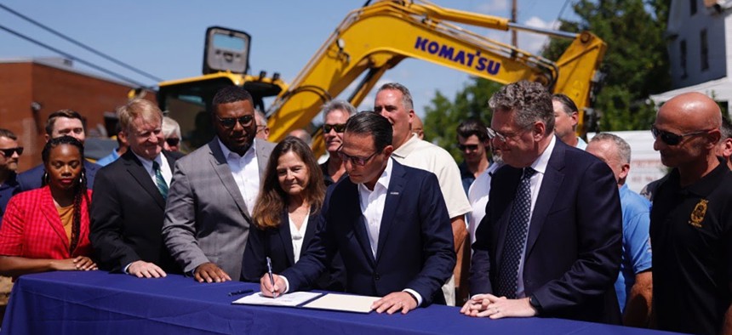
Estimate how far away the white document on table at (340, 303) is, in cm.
307.4
